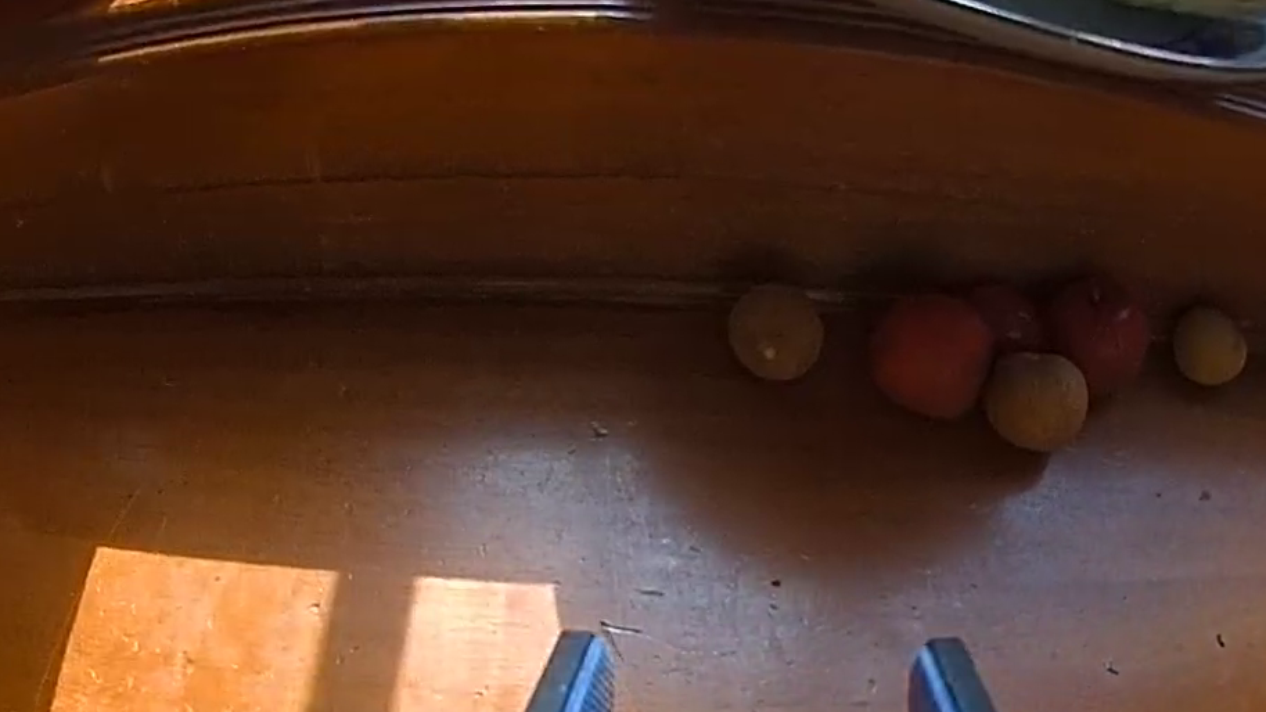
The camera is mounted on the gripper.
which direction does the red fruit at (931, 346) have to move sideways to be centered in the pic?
left

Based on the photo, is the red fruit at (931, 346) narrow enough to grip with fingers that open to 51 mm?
yes

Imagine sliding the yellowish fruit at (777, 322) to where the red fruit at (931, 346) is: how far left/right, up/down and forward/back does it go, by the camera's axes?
38 mm right, then 6 mm down, then 5 mm back

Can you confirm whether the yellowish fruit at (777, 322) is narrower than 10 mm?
no

